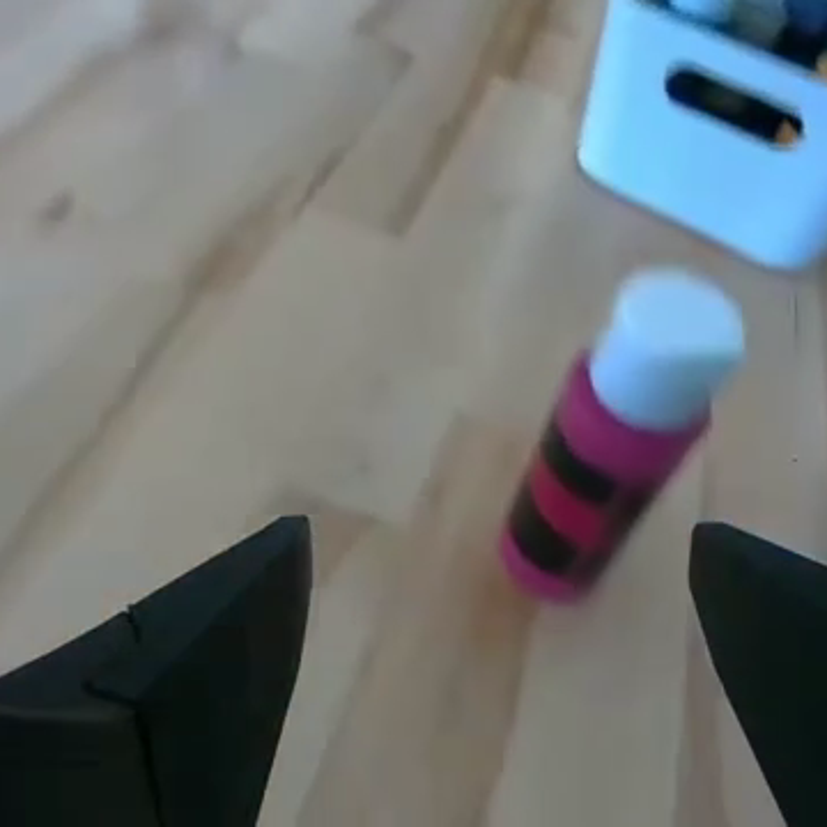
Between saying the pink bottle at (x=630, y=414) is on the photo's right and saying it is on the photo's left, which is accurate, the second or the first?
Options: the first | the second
the first

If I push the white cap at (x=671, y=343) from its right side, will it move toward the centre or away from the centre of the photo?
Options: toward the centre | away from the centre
toward the centre

